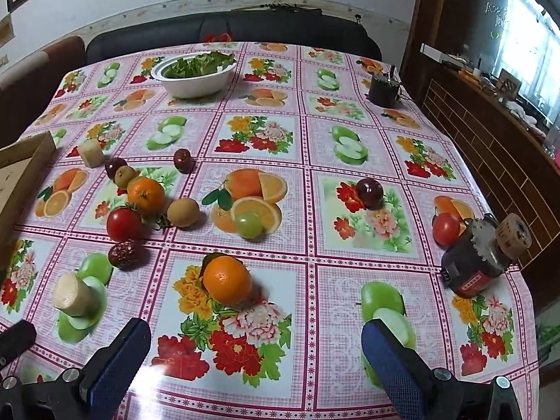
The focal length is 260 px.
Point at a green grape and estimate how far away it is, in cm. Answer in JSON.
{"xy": [249, 224], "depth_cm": 20.6}
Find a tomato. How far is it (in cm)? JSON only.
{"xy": [124, 222], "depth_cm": 19.3}
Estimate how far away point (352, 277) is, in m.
0.198
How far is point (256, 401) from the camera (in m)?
0.142
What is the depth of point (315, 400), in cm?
14.2
